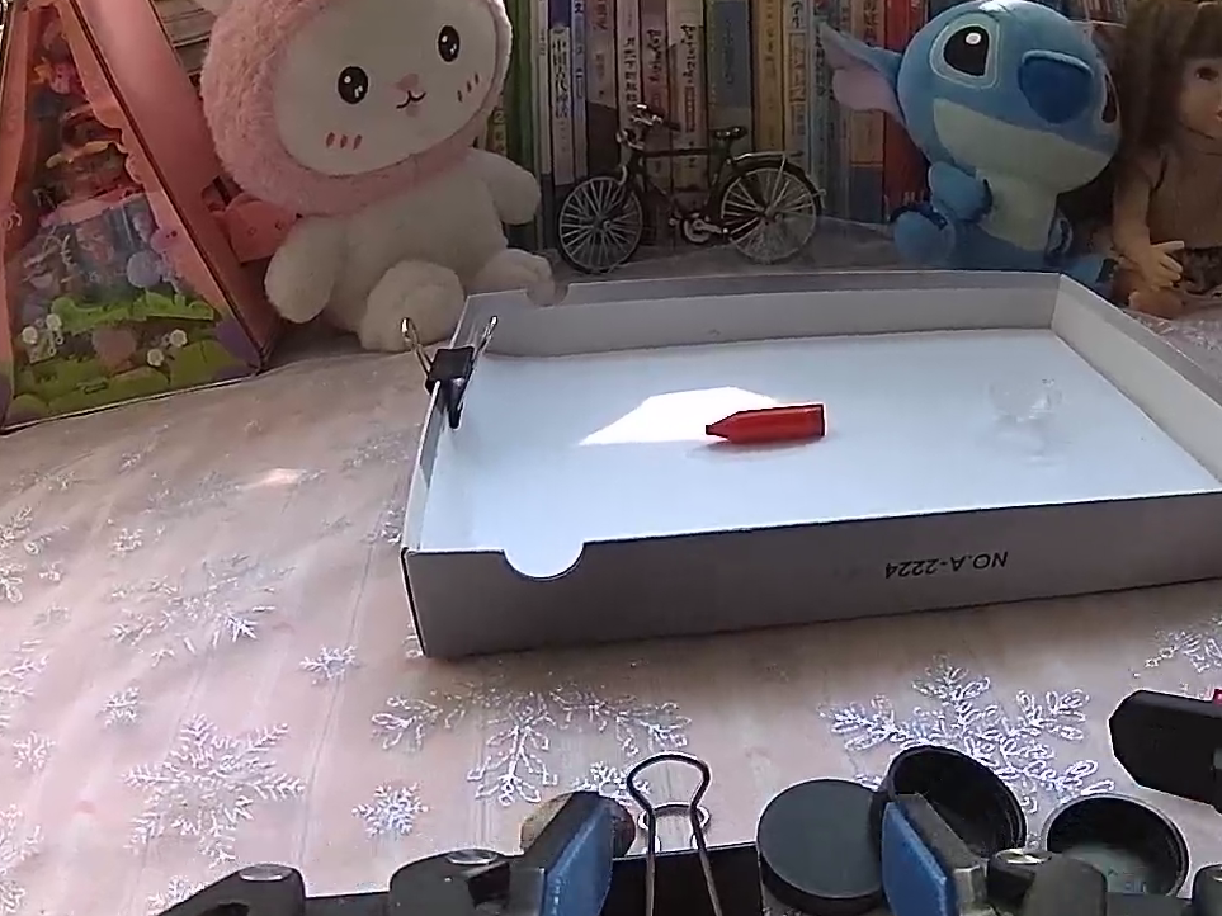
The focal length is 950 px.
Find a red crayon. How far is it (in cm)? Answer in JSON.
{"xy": [789, 424], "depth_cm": 35.5}
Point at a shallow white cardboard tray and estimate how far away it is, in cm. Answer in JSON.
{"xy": [1014, 440], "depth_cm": 36.4}
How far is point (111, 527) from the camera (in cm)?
30.9
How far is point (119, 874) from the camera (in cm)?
18.1
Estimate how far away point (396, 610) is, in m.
0.27
